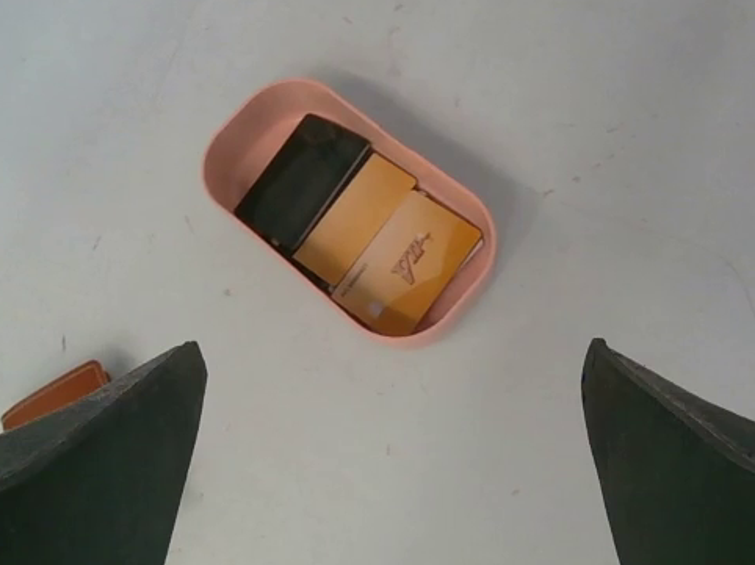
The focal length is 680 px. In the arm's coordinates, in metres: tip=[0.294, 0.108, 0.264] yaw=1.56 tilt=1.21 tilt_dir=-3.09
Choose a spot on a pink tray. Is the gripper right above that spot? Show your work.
Pink tray: pixel (246, 143)
Where the gripper would land: (458, 445)
Gap right in the picture ~ -0.132 m
Gap up in the picture ~ 0.192 m
Picture right, in the arm's axes = (cos(yaw), sin(yaw)) = (cos(1.56), sin(1.56)) = (0.011, 1.000)
Picture up, in the arm's axes = (-sin(yaw), cos(yaw)) = (-1.000, 0.011)
Move = gap right * picture right + gap up * picture up = -0.132 * (0.011, 1.000) + 0.192 * (-1.000, 0.011) = (-0.193, -0.130) m
Goal = tip + move = (0.294, 0.108) + (-0.193, -0.130) = (0.101, -0.022) m
Length of the move = sqrt((-0.193)**2 + (-0.130)**2) = 0.233 m
Lined up (within 0.02 m)? 0.233 >= 0.02, so no
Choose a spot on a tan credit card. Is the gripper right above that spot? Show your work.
Tan credit card: pixel (422, 248)
Where the gripper would land: (458, 445)
Gap right in the picture ~ -0.018 m
Gap up in the picture ~ 0.117 m
Picture right, in the arm's axes = (cos(yaw), sin(yaw)) = (cos(1.56), sin(1.56)) = (0.011, 1.000)
Picture up, in the arm's axes = (-sin(yaw), cos(yaw)) = (-1.000, 0.011)
Move = gap right * picture right + gap up * picture up = -0.018 * (0.011, 1.000) + 0.117 * (-1.000, 0.011) = (-0.117, -0.017) m
Goal = tip + move = (0.294, 0.108) + (-0.117, -0.017) = (0.177, 0.091) m
Length of the move = sqrt((-0.117)**2 + (-0.017)**2) = 0.118 m
Lined up (within 0.02 m)? 0.118 >= 0.02, so no
